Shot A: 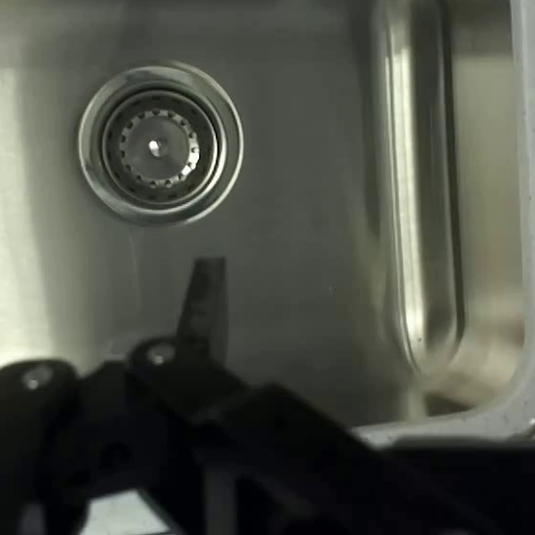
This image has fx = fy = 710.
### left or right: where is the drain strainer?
Left

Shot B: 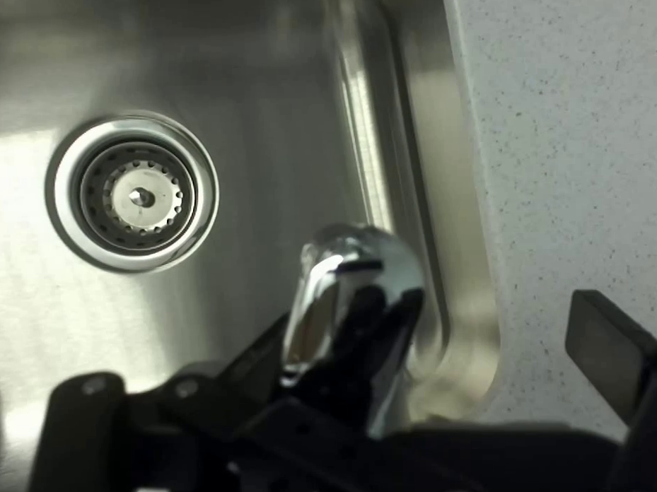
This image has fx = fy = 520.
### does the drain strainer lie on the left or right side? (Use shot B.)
Left

